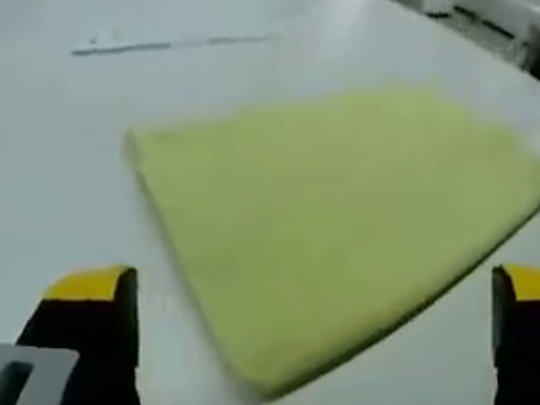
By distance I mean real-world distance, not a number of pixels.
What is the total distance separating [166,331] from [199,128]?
179mm

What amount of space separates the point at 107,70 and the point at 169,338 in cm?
29.9

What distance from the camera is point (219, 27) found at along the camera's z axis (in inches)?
19.30

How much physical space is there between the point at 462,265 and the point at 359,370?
0.113 m

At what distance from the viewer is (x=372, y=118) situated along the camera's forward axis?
1.189 ft

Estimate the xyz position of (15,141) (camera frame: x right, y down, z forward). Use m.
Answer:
(-0.215, -0.036, 0.261)

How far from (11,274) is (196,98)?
9.26 inches

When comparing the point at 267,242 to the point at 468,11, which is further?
the point at 468,11

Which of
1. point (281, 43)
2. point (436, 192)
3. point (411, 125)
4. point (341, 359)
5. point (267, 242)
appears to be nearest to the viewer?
point (341, 359)

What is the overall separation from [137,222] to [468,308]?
21.6 centimetres

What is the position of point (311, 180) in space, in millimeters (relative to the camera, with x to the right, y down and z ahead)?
(32, -17, 286)

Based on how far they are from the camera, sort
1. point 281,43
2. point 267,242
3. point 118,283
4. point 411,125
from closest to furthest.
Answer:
point 118,283 → point 267,242 → point 411,125 → point 281,43

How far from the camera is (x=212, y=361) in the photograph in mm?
179

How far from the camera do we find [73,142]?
0.900ft

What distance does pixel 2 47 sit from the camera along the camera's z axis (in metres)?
0.368

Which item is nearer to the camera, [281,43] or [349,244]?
[349,244]

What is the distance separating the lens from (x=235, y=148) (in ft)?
0.977

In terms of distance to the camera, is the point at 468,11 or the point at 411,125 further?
the point at 468,11

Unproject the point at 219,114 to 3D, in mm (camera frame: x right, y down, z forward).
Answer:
(-46, -77, 330)

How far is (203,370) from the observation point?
0.574 feet

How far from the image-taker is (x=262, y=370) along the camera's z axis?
0.588ft

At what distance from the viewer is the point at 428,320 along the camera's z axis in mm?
207

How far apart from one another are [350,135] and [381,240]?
0.399ft
